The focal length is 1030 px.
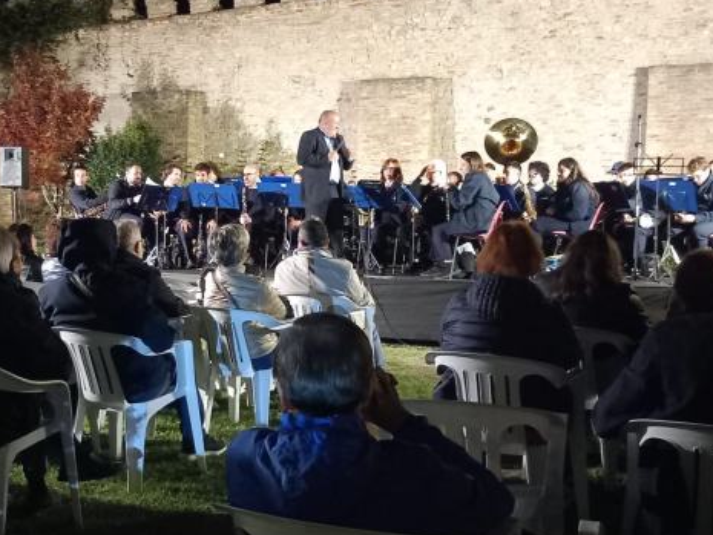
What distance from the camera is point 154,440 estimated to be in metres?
4.97

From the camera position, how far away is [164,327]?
4.28 meters

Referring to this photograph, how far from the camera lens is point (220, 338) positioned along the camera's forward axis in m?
5.08

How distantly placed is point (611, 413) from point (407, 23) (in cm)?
1361

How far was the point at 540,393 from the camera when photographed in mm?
3686

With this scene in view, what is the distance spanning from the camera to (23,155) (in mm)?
12873

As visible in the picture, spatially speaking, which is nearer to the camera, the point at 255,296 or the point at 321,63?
the point at 255,296

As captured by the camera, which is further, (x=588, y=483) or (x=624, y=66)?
(x=624, y=66)

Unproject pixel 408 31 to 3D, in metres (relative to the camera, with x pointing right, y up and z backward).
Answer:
(0.78, 3.60, -15.84)

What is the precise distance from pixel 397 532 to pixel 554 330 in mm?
2010

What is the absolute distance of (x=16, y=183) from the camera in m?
12.8

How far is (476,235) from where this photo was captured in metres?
9.99

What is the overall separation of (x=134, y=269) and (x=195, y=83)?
1350cm

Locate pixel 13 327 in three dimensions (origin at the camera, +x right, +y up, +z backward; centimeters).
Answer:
(-125, -22, -366)

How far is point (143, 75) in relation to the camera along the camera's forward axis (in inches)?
715

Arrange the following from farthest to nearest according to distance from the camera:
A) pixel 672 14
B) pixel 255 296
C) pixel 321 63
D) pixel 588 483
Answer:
pixel 321 63, pixel 672 14, pixel 255 296, pixel 588 483

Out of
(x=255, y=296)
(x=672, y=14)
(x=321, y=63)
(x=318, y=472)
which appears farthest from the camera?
(x=321, y=63)

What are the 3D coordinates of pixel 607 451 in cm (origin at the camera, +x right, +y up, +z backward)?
(99, -73, -412)

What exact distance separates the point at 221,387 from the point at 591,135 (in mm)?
9472

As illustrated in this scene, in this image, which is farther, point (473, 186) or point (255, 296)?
point (473, 186)

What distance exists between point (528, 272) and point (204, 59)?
14408 millimetres

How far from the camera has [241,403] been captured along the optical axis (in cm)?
613

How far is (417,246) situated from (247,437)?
933 centimetres
